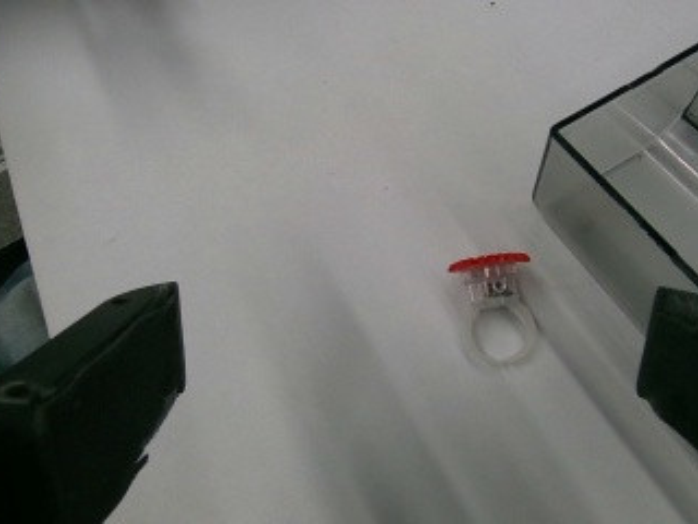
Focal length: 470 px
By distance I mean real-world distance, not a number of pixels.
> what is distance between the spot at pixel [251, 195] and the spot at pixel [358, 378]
The spot at pixel [251, 195] and the spot at pixel [358, 378] are 8.2 cm apart.
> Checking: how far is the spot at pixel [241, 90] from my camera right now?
In this image, the depth of the spot at pixel [241, 90] is roughly 20.6 cm.
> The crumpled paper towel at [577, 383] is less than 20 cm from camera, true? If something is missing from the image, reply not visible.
not visible
